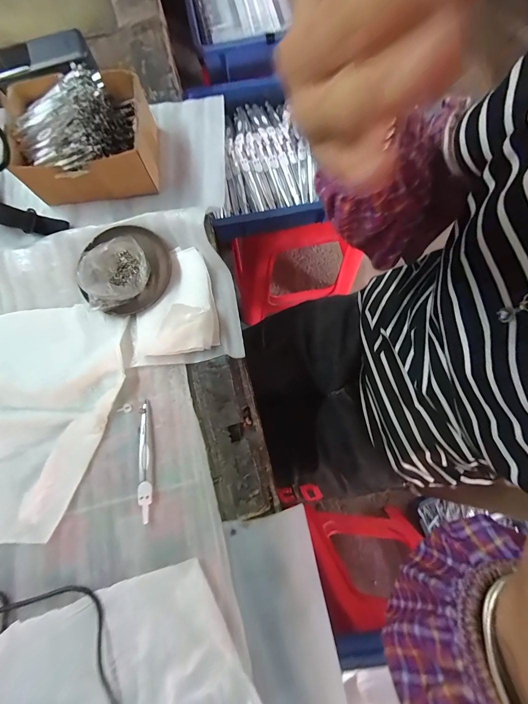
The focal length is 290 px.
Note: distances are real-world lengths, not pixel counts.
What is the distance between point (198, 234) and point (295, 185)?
275mm

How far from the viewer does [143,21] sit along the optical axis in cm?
45.8

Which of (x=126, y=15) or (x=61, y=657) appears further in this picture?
(x=126, y=15)

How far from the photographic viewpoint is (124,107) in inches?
15.21

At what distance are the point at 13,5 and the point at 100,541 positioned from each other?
772 mm

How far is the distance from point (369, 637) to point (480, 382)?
413mm

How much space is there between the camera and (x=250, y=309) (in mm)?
911

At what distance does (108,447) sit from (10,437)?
113mm

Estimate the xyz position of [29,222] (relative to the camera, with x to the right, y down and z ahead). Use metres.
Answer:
(-0.306, -0.169, 0.379)

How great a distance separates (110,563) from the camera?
1.020 ft

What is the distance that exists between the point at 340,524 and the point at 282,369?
515 mm

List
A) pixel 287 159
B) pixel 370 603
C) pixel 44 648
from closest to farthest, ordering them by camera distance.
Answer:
1. pixel 44 648
2. pixel 370 603
3. pixel 287 159

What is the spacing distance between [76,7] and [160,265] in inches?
19.44

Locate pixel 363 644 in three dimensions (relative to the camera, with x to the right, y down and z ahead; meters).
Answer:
(0.135, 0.397, 0.393)

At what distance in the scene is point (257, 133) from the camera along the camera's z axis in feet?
1.753

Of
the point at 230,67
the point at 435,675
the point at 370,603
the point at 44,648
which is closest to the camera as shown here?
the point at 435,675

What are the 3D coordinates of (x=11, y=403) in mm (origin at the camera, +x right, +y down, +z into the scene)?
(-295, 60, 339)

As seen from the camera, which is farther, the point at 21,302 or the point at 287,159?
the point at 287,159

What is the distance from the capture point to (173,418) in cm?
34.5

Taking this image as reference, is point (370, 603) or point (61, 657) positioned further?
point (370, 603)

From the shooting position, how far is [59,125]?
0.322 meters

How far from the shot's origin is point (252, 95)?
0.553 metres

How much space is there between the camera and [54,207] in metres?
0.400
